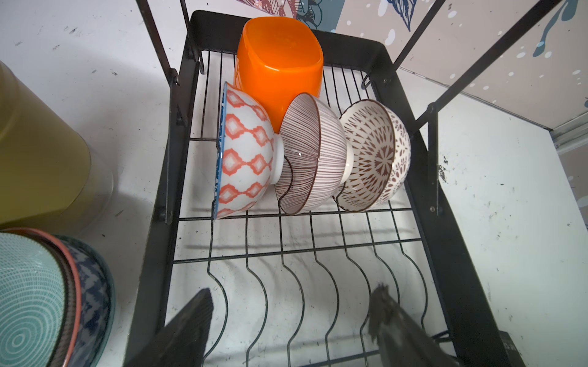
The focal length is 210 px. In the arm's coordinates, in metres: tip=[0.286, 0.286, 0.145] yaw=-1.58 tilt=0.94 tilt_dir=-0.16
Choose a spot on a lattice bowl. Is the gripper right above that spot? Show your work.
Lattice bowl: pixel (372, 156)
Going straight down, the gripper lands at: (265, 294)
Error right in the picture ~ 0.097 m
Error up in the picture ~ 0.118 m
Picture right, in the arm's axes = (cos(yaw), sin(yaw)) = (cos(-1.58), sin(-1.58)) = (-0.009, -1.000)
Picture up, in the arm's axes = (-sin(yaw), cos(yaw)) = (1.000, -0.009)
Move = error right * picture right + error up * picture up = 0.097 * (-0.009, -1.000) + 0.118 * (1.000, -0.009) = (0.117, -0.098) m
New position = tip + move = (0.286, 0.286) + (0.117, -0.098) = (0.403, 0.188) m
Distance to move = sqrt(0.117**2 + (-0.098)**2) = 0.153 m
Lined up (within 0.02 m)? 0.153 >= 0.02, so no
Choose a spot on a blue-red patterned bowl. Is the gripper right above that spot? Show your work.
Blue-red patterned bowl: pixel (246, 152)
Going straight down, the gripper lands at: (265, 294)
Error right in the picture ~ -0.027 m
Error up in the picture ~ 0.088 m
Picture right, in the arm's axes = (cos(yaw), sin(yaw)) = (cos(-1.58), sin(-1.58)) = (-0.009, -1.000)
Picture up, in the arm's axes = (-sin(yaw), cos(yaw)) = (1.000, -0.009)
Move = error right * picture right + error up * picture up = -0.027 * (-0.009, -1.000) + 0.088 * (1.000, -0.009) = (0.088, 0.026) m
New position = tip + move = (0.286, 0.286) + (0.088, 0.026) = (0.374, 0.312) m
Distance to move = sqrt(0.088**2 + 0.026**2) = 0.092 m
Lined up (within 0.02 m)? 0.092 >= 0.02, so no
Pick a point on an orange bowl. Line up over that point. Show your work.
Orange bowl: pixel (279, 70)
Going straight down, the gripper lands at: (265, 294)
Error right in the picture ~ -0.002 m
Error up in the picture ~ 0.190 m
Picture right, in the arm's axes = (cos(yaw), sin(yaw)) = (cos(-1.58), sin(-1.58)) = (-0.009, -1.000)
Picture up, in the arm's axes = (-sin(yaw), cos(yaw)) = (1.000, -0.009)
Move = error right * picture right + error up * picture up = -0.002 * (-0.009, -1.000) + 0.190 * (1.000, -0.009) = (0.190, 0.000) m
New position = tip + move = (0.286, 0.286) + (0.190, 0.000) = (0.476, 0.286) m
Distance to move = sqrt(0.190**2 + 0.000**2) = 0.190 m
Lined up before the move (within 0.02 m)? 0.190 >= 0.02, so no
